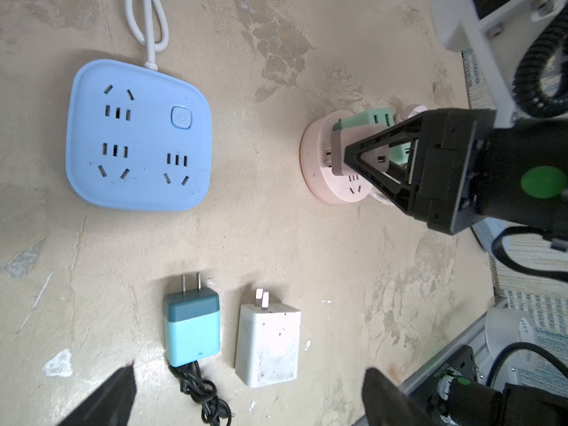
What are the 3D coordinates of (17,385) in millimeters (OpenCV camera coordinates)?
(-174, 106, 148)

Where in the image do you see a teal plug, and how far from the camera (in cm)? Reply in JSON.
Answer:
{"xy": [191, 324], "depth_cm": 19.0}

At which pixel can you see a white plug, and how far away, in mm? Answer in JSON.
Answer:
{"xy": [269, 343], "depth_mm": 226}

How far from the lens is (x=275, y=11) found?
25.6 centimetres

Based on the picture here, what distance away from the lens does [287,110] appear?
0.267m

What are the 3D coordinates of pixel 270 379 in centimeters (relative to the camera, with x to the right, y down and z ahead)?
(-1.4, 13.8, 23.0)

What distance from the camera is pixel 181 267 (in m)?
0.206

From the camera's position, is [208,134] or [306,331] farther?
[306,331]

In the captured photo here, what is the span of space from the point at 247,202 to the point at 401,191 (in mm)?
128

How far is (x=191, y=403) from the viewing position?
0.714 feet

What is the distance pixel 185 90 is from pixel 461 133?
0.176 m

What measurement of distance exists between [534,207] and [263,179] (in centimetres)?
18.4

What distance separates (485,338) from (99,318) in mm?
684

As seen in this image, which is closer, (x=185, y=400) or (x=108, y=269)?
(x=108, y=269)

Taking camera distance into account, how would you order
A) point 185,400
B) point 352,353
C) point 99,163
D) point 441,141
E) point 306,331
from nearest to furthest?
point 99,163, point 441,141, point 185,400, point 306,331, point 352,353

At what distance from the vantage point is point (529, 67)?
0.145m

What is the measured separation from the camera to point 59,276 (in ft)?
0.517

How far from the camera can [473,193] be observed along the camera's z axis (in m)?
0.169

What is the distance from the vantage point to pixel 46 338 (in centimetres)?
15.5
